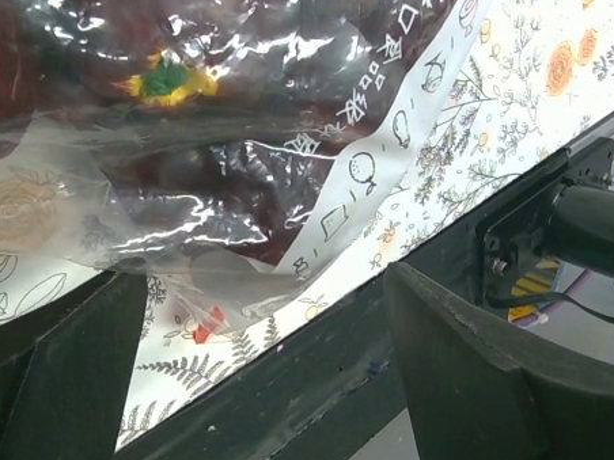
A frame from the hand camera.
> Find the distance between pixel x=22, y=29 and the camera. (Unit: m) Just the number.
0.081
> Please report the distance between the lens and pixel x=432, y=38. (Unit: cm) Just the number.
13.5
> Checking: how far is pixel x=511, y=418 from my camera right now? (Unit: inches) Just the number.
3.0
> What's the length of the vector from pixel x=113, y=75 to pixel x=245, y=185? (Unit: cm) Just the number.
4.3
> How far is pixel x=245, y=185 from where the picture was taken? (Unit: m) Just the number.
0.125
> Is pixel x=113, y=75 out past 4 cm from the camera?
Yes.
